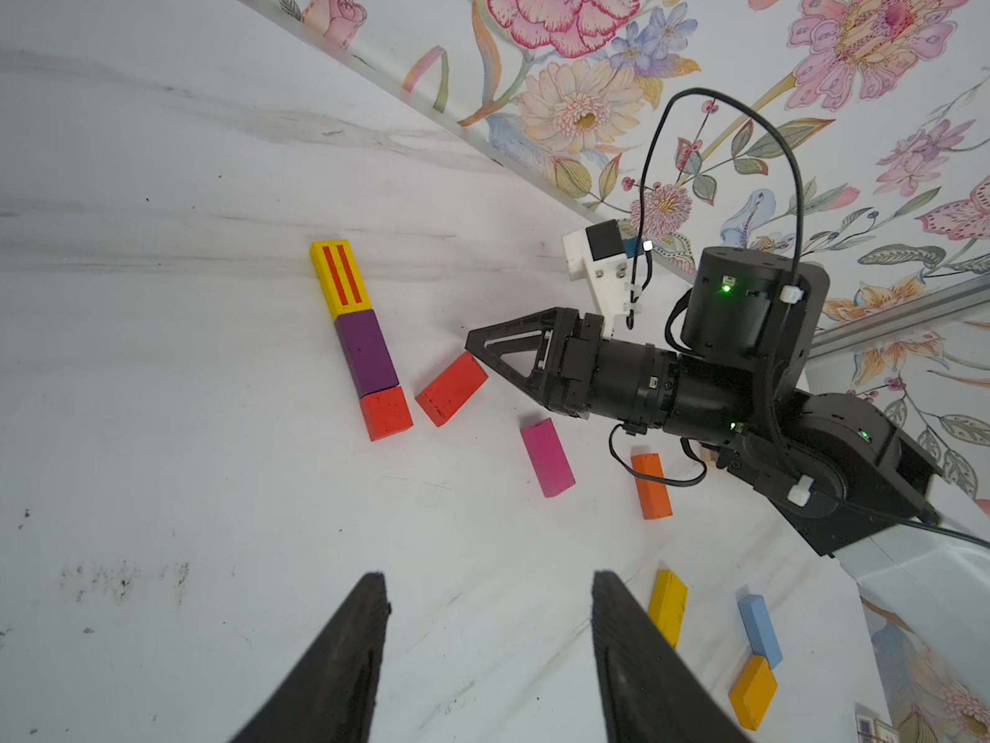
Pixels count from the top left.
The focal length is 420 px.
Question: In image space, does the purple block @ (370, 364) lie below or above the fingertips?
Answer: In the frame, the purple block @ (370, 364) is above the fingertips.

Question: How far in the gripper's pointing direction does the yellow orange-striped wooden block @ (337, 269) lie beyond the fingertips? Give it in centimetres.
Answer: Around 25.2 centimetres to go.

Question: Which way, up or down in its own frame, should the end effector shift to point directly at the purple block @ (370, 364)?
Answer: It's down.

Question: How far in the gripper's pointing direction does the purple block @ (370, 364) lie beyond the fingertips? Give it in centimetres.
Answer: Around 21.2 centimetres to go.

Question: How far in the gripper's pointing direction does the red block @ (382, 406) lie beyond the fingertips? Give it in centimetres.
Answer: Around 19.3 centimetres to go.

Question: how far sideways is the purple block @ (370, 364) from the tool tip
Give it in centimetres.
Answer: It comes to 8.9 centimetres to the left.

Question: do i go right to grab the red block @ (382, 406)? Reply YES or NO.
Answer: NO

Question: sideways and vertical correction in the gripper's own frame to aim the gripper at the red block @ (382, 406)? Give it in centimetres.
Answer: It's 7.8 centimetres to the left and 7.5 centimetres down.

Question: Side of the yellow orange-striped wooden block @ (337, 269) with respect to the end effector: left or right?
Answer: left

